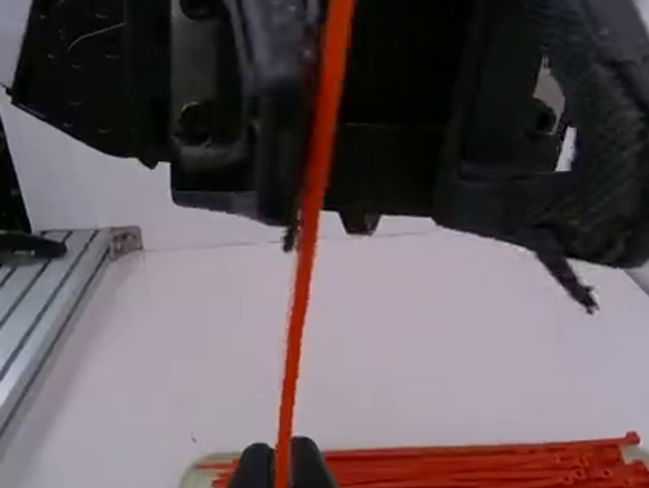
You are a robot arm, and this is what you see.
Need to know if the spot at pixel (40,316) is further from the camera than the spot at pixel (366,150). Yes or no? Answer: yes
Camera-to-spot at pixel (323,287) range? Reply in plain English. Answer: The camera is separated from the spot at pixel (323,287) by 74.2 centimeters.
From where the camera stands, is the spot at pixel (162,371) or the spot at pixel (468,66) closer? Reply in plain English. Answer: Between the spot at pixel (468,66) and the spot at pixel (162,371), the nearer to the camera turns out to be the spot at pixel (468,66).
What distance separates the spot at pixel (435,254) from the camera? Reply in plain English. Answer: The depth of the spot at pixel (435,254) is 80.5 centimeters.
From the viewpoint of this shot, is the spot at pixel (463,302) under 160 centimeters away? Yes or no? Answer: yes
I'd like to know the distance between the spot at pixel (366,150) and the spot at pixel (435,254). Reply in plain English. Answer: The spot at pixel (366,150) and the spot at pixel (435,254) sit about 69.0 centimeters from each other.
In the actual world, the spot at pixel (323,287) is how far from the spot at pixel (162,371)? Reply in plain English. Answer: From the spot at pixel (323,287) to the spot at pixel (162,371) it is 22.8 centimeters.
